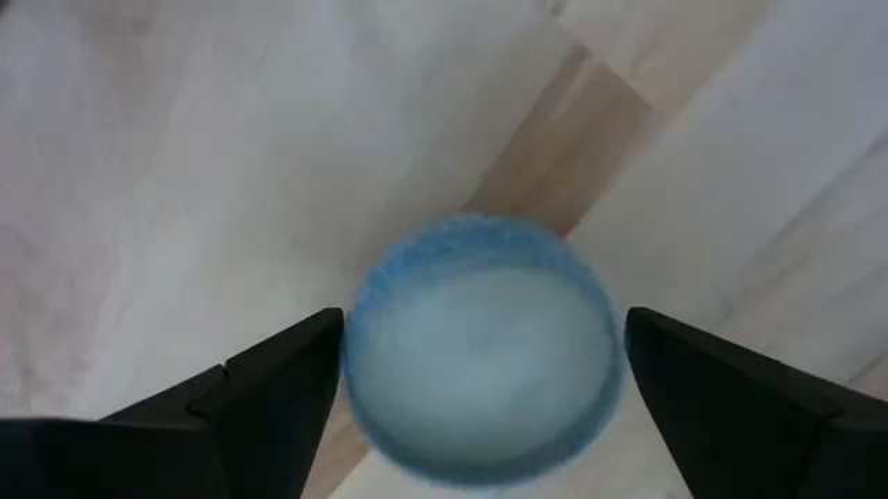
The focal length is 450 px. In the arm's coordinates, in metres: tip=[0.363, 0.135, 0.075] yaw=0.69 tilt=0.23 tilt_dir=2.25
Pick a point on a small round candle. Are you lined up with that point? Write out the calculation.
Small round candle: at (479, 354)
Spot straight below the gripper: (488, 331)
Error right in the image ~ -0.003 m
Error up in the image ~ -0.002 m
Image right, in the arm's axes = (cos(yaw), sin(yaw)) = (cos(0.69), sin(0.69)) = (0.771, 0.637)
Image up, in the arm's axes = (-sin(yaw), cos(yaw)) = (-0.637, 0.771)
Move = error right * image right + error up * image up = -0.003 * (0.771, 0.637) + (-0.002) * (-0.637, 0.771) = (-0.001, -0.003) m
Target = tip + move = (0.363, 0.135) + (-0.001, -0.003) = (0.362, 0.132) m
Length of the move = sqrt((-0.001)**2 + (-0.003)**2) = 0.003 m
Lined up (within 0.02 m)? 0.003 < 0.02, so yes
